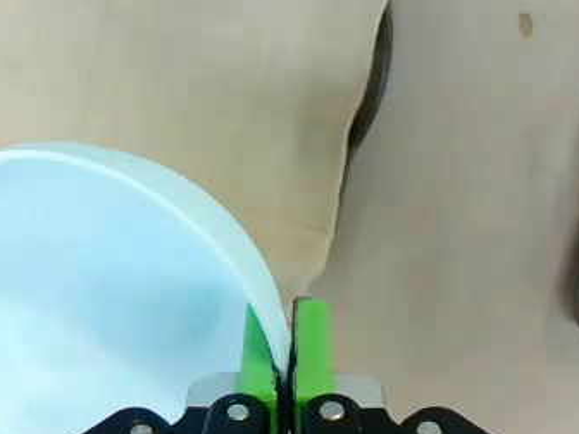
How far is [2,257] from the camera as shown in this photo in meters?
0.160

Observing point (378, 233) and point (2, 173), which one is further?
point (378, 233)

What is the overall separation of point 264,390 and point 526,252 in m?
0.357

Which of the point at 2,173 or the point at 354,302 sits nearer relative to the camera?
the point at 2,173

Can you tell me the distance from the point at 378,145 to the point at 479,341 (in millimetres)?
167

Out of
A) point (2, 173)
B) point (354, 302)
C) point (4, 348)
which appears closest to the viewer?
point (2, 173)

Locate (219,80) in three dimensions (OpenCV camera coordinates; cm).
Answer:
(-4.7, -9.2, 41.3)

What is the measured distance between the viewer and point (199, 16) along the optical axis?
405 mm

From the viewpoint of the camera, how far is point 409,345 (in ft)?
1.497

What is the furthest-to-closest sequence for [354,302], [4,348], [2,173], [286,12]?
1. [354,302]
2. [286,12]
3. [4,348]
4. [2,173]

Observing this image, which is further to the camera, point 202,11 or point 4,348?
point 202,11

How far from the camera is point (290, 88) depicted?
1.331 feet

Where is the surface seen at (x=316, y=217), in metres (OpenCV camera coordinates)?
(0.018, 0.001, 0.415)

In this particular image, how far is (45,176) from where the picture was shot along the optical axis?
14.6cm

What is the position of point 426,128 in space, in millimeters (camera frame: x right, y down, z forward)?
(93, -59, 415)

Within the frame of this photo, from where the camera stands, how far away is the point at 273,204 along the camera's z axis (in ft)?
1.381

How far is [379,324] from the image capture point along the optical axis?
0.455 meters

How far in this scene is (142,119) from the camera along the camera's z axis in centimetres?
42.7

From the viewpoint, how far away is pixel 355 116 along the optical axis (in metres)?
0.398

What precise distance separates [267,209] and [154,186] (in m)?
0.294

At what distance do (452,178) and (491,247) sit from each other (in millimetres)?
59

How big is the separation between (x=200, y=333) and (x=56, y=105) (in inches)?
12.78

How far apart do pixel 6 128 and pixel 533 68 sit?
0.387 metres
